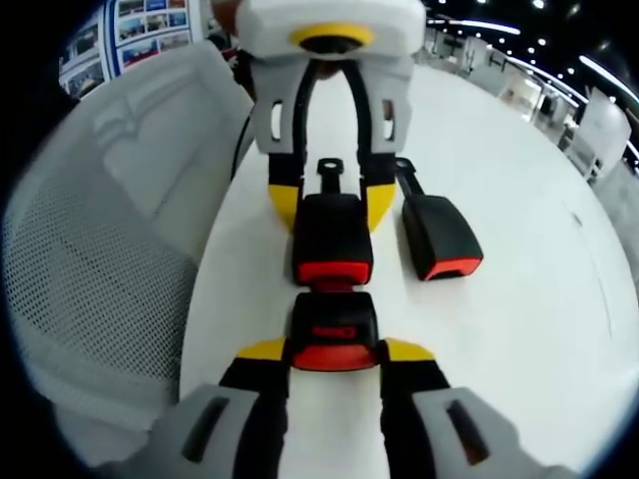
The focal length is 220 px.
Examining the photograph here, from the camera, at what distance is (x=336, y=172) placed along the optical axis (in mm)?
219

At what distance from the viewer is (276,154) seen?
0.421 ft

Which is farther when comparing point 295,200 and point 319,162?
point 319,162

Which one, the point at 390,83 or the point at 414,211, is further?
the point at 414,211

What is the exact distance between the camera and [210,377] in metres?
0.112

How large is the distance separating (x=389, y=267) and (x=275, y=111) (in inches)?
13.84

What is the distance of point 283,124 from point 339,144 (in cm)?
16.4

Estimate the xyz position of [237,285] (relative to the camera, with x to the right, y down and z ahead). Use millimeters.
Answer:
(-62, 35, 153)

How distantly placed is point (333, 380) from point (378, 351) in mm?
37

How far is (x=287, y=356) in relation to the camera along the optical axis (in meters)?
0.093

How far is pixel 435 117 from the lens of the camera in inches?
13.62

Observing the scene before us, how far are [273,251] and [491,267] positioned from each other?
0.196 meters

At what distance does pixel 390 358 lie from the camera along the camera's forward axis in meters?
0.081

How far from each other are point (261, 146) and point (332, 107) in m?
0.302

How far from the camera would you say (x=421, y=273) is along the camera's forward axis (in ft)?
0.469

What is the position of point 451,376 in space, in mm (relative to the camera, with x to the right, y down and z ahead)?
(90, 94, 105)

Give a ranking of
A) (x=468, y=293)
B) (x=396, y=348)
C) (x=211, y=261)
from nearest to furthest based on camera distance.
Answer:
1. (x=396, y=348)
2. (x=468, y=293)
3. (x=211, y=261)

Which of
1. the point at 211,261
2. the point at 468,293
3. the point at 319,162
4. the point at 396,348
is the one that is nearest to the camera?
the point at 396,348

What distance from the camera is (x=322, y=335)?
4.19 inches

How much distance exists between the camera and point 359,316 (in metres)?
0.114

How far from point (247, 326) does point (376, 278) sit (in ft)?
0.325

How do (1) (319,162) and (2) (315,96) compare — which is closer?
(1) (319,162)

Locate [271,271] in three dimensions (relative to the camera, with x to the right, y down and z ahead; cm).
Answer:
(-3.6, 2.4, 15.9)
